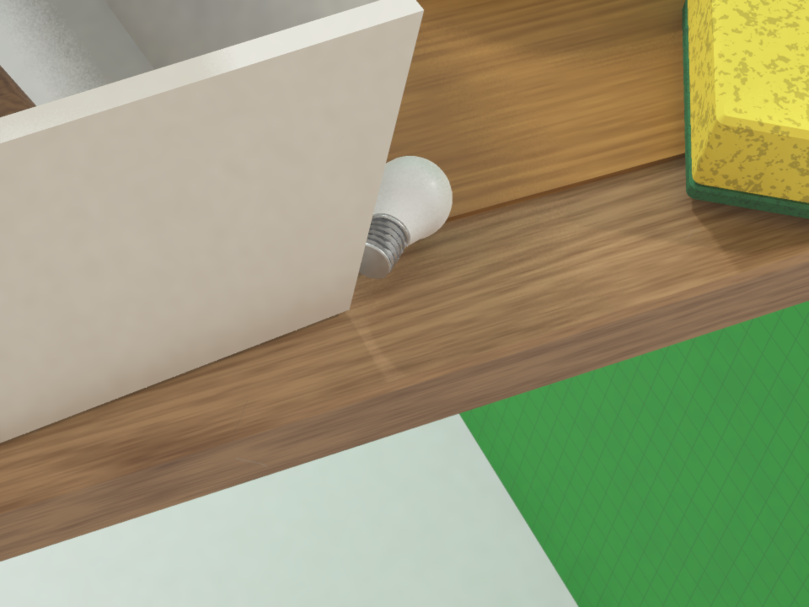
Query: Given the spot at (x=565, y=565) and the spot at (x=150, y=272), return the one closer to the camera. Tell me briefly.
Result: Pretty sure it's the spot at (x=150, y=272).
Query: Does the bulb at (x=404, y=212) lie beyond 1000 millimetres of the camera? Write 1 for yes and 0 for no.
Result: 0
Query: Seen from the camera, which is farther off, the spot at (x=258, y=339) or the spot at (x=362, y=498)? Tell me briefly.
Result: I think the spot at (x=362, y=498).
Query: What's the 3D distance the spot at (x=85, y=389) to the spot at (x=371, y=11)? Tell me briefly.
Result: Somewhere around 133 millimetres.
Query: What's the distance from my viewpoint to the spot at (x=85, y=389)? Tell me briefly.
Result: Its depth is about 604 millimetres.
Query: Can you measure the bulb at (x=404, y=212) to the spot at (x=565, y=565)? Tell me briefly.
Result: Around 929 millimetres.
